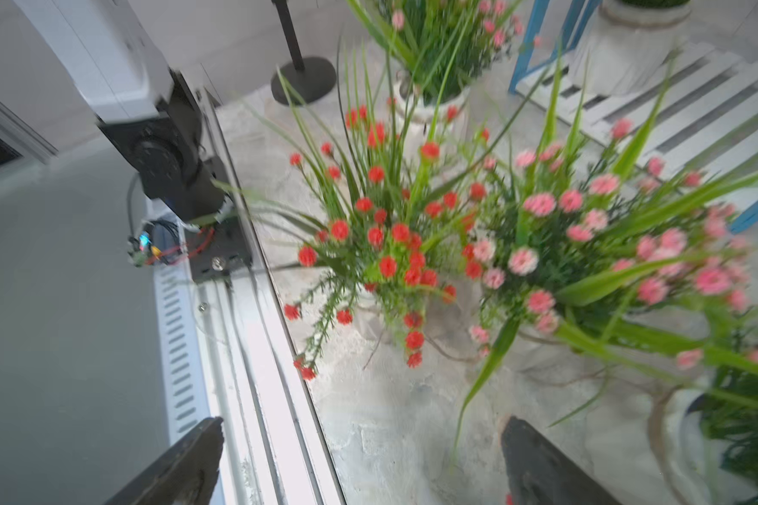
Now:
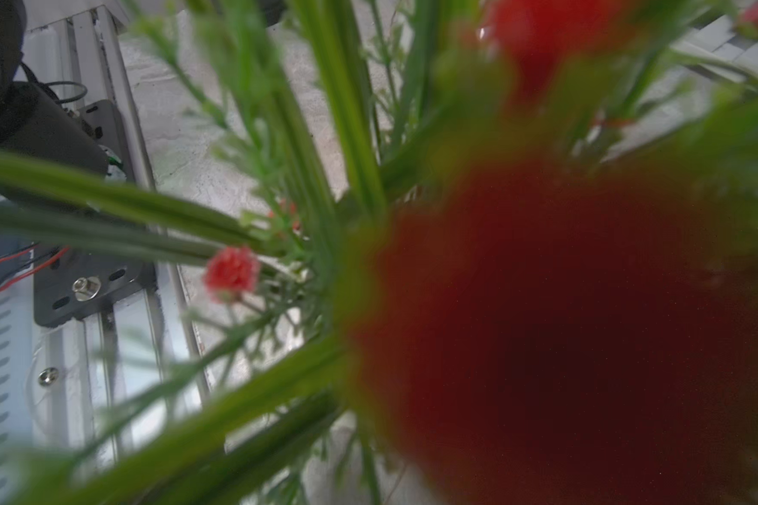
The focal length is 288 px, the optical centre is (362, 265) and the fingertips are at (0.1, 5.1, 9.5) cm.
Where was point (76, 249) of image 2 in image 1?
[210, 243]
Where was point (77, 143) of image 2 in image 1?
[213, 186]
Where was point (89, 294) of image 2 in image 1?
[219, 267]
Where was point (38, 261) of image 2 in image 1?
[189, 251]
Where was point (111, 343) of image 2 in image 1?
[231, 293]
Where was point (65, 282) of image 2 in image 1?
[206, 261]
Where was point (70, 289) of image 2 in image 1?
[210, 263]
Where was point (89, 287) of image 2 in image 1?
[219, 262]
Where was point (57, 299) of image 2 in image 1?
[203, 269]
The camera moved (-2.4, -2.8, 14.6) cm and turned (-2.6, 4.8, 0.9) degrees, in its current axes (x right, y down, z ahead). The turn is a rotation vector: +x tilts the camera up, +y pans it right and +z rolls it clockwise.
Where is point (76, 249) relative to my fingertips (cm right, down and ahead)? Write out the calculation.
Same point in image 1: (210, 243)
Lens distortion: small
Corrected for the turn = (210, 243) rotated by (2.6, -4.8, -0.9) degrees = (176, 231)
Parallax in x = 176 - 76 = 100 px
Pixels from centre = 176 - 362 = -186 px
Depth = (focal length * move right - pixels from centre * move ahead) / parallax = (288 * (-2.4) - (-186) * 14.6) / 100 = (-691.2 - (-2715.6)) / 100 = 2024.4 / 100 = 20.2 cm
Right of the camera = (x - centre x) * depth / focal length = (76 - 362) * 20.2 / 288 = -20.1 cm
Down from the camera = (y - centre y) * depth / focal length = (249 - 265) * 20.2 / 288 = -1.1 cm
From the fingertips = (right, down, depth) - fingertips = (-20.1, -1.1, 20.2) - (0.1, 5.1, 9.5) = (-20.2, -6.2, 10.7) cm
Would the fingertips close on that exact spot? no
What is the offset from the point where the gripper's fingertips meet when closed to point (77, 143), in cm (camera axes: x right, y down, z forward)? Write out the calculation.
Same point in image 1: (213, 186)
Lens distortion: small
Corrected for the turn = (213, 186) rotated by (2.6, -4.8, -0.9) degrees = (177, 170)
Parallax in x = 177 - 77 = 100 px
Pixels from centre = 177 - 362 = -185 px
Depth = (focal length * move right - pixels from centre * move ahead) / parallax = (288 * (-2.4) - (-185) * 14.6) / 100 = (-691.2 - (-2701)) / 100 = 2009.8 / 100 = 20.1 cm
Right of the camera: about -19.9 cm
Down from the camera: about -8.0 cm
From the fingertips = (right, down, depth) - fingertips = (-19.9, -8.0, 20.1) - (0.1, 5.1, 9.5) = (-20.0, -13.1, 10.6) cm
Would the fingertips close on that exact spot? no
